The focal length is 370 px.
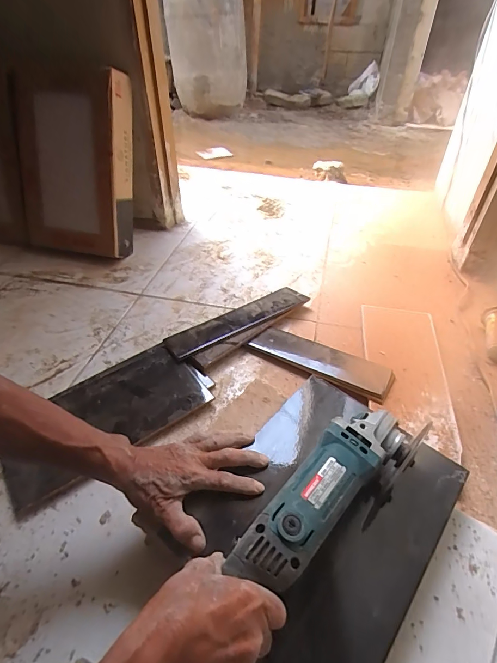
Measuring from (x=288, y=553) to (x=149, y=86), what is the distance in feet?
3.15

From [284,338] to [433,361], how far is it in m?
0.28

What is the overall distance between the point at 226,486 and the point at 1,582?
28.7 cm

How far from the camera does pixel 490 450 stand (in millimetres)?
564

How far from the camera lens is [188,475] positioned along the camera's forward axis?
40.0cm

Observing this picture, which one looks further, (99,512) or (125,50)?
(125,50)

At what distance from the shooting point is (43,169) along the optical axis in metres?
0.87

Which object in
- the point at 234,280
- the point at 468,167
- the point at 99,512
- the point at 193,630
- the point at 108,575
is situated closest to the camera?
the point at 193,630

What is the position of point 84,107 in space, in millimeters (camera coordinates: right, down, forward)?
(-361, -493, 808)

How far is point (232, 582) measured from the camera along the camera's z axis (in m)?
0.29

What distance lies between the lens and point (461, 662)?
0.35 metres

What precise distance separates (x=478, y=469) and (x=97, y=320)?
0.73 m

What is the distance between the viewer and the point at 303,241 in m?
1.10

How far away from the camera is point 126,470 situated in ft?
1.29

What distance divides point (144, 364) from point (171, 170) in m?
0.62

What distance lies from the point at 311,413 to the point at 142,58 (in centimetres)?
85.4

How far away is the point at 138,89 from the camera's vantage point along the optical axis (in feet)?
2.77

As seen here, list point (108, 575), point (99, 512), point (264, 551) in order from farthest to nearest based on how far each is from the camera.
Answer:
point (99, 512)
point (108, 575)
point (264, 551)

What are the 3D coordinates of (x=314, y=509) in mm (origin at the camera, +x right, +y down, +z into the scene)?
(61, 165, 340)

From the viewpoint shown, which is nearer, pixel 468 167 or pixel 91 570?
pixel 91 570

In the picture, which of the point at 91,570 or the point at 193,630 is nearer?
the point at 193,630

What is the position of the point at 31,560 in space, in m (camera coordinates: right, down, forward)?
(-0.259, 0.274, 0.441)

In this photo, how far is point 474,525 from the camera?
1.465 feet
